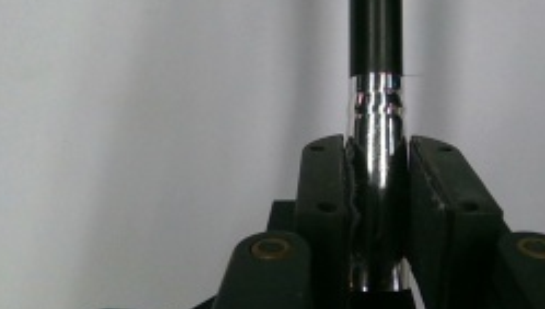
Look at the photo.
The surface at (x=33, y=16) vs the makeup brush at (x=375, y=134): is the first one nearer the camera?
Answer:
no
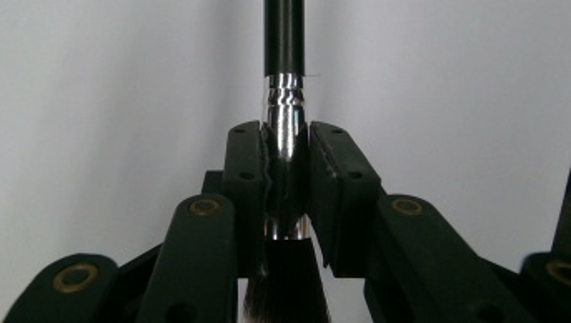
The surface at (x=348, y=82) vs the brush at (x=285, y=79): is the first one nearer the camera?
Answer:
no
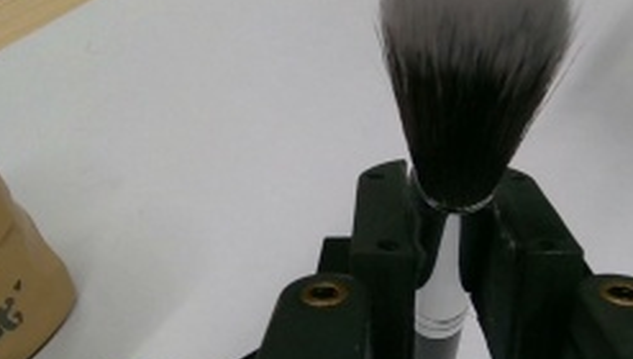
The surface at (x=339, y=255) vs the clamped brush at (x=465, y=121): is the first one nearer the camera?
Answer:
no
